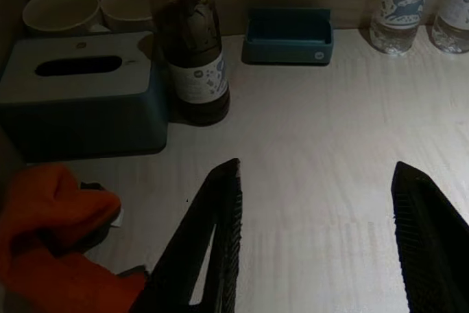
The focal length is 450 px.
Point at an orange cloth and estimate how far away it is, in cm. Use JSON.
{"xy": [79, 294], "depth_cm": 38.5}
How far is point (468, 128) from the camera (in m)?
0.541
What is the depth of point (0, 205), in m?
0.452
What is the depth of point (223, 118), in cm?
55.0
